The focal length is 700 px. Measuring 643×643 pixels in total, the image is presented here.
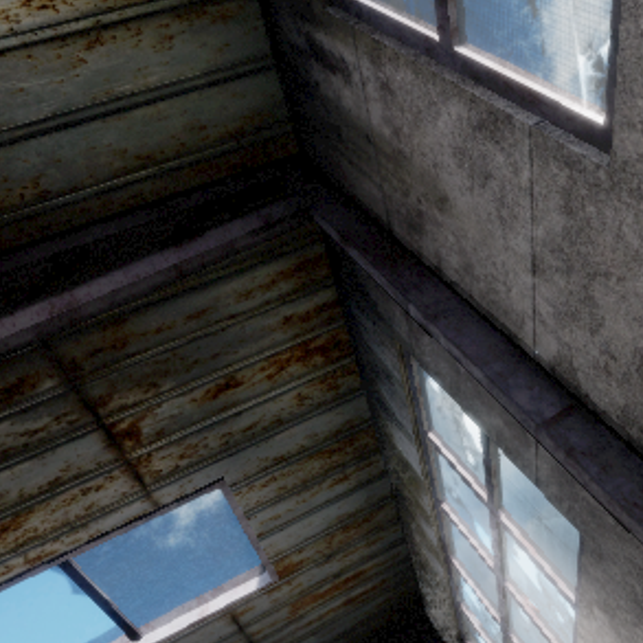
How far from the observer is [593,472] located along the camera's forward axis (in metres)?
2.82

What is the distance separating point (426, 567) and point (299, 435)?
2751mm

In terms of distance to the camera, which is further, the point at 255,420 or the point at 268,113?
the point at 255,420

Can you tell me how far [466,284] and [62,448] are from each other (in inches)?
154

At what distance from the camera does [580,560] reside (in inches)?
162

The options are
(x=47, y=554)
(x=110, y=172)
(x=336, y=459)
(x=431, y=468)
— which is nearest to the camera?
(x=110, y=172)

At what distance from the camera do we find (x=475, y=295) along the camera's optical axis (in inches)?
142

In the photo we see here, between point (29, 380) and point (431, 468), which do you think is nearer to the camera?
point (29, 380)

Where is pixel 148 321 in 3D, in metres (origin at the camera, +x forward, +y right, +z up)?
(5.70, -1.24, 0.00)

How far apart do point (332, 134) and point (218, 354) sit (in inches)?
93.4

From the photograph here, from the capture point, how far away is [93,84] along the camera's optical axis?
180 inches

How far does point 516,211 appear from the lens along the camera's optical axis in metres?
2.84

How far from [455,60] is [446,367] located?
2177 mm

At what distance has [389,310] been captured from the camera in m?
5.06

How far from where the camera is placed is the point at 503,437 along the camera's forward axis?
13.7 ft

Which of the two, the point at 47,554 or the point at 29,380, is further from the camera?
the point at 47,554

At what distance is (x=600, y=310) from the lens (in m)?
2.60

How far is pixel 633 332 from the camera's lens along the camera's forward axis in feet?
8.08

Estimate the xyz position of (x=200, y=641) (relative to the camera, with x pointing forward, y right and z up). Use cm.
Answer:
(849, -128, -364)

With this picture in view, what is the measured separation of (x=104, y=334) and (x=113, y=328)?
8 centimetres

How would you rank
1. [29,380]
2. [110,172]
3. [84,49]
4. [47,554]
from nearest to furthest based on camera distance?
1. [84,49]
2. [110,172]
3. [29,380]
4. [47,554]

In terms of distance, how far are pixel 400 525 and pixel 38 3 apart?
664cm

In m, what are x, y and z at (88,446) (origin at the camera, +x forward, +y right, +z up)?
(6.22, -1.80, -1.01)
